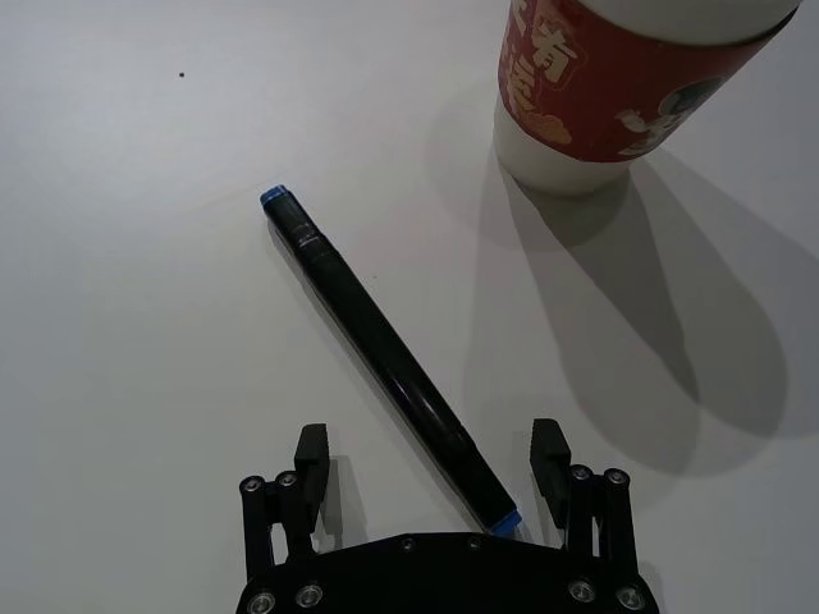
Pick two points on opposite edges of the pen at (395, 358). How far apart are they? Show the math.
Physical size ≈ 1.7 cm
Endpoints: (372, 375), (408, 350)
Apparent size = √((408 - 372)² + (375 - 350)²) = 44 px
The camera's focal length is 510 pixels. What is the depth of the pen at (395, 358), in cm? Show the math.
Depth = focal length · physical size / apparent size = 510 · 1.7 / 44 = 19.7 cm
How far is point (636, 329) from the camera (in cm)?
22.7
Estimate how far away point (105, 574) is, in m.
0.18
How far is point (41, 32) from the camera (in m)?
0.26
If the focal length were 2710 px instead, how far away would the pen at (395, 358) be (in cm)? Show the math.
Depth = focal length · physical size / apparent size = 2710 · 1.7 / 44 = 104.7 cm
